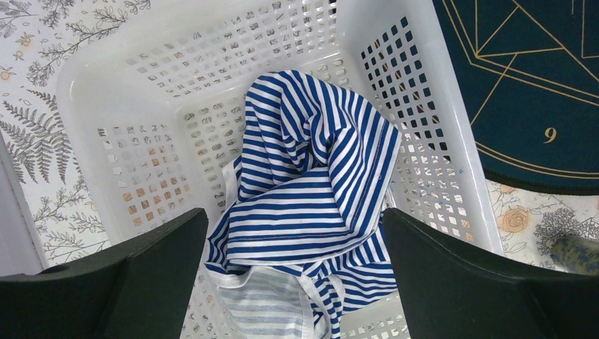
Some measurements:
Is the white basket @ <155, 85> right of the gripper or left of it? left
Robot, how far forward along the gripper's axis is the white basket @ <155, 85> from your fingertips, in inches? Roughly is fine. ~6 inches
